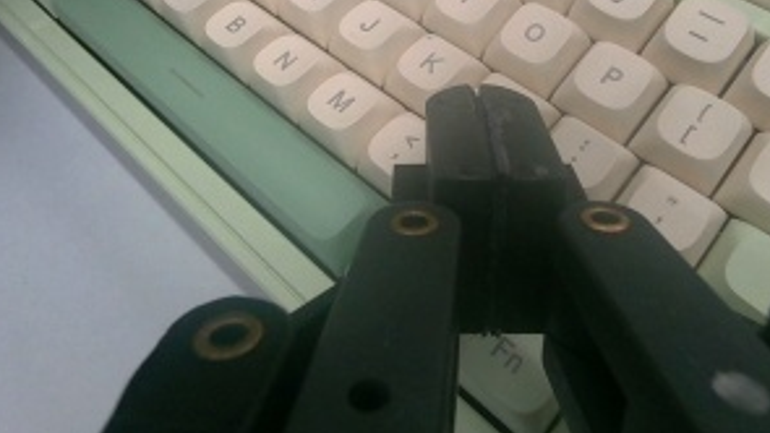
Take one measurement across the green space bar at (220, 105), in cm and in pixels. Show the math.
Real size ≈ 1.7 cm
Edge pixels: (190, 141), (239, 84)
Size in pixels = √((239 − 190)² + (141 − 84)²) = 75 px
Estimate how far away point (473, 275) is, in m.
0.080
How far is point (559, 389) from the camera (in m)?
0.074
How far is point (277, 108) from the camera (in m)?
0.131
